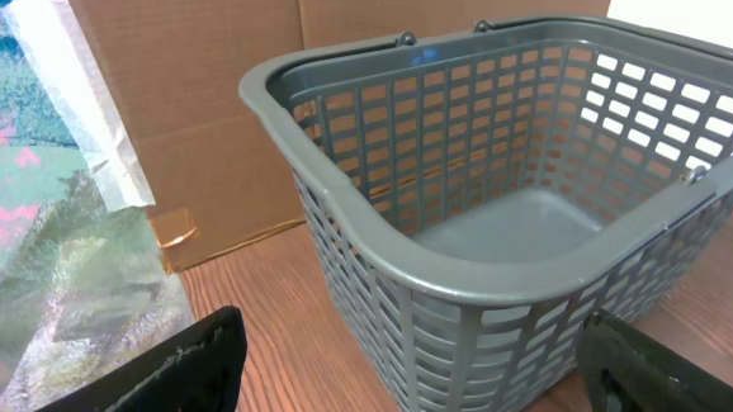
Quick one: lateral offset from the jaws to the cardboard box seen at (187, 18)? Roughly 21.0 cm to the left.
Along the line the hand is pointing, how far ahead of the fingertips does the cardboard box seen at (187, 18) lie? I'd say 34.3 cm.
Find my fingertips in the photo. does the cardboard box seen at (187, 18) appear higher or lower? The cardboard box seen at (187, 18) is higher in the photo.
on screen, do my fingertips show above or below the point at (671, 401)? The fingertips appear above the point at (671, 401) in the photo.
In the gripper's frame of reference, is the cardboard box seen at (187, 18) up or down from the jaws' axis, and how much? Move the gripper 4.3 cm up.
